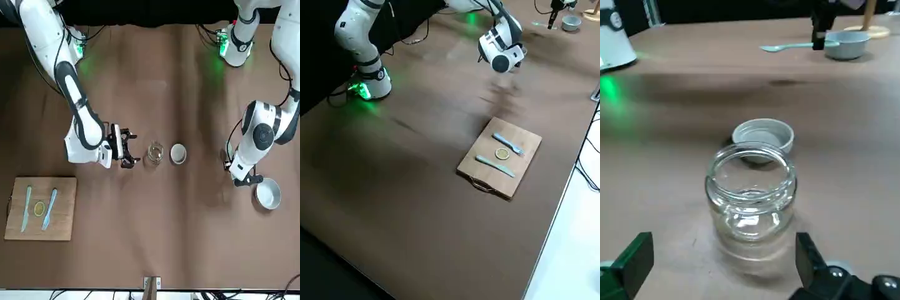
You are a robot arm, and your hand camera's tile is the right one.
Input: I want to know how far the spot at (614, 200) is from the camera.
A. 279 millimeters
B. 531 millimeters
C. 146 millimeters
D. 77 millimeters
Output: A.
Input: Estimate how far from the lens the spot at (743, 256) is.
A. 218 millimeters
B. 143 millimeters
Output: A.
Input: At what distance from the camera does the spot at (609, 95) appear?
A. 124 millimeters
B. 60 millimeters
C. 532 millimeters
D. 257 millimeters
Output: C.
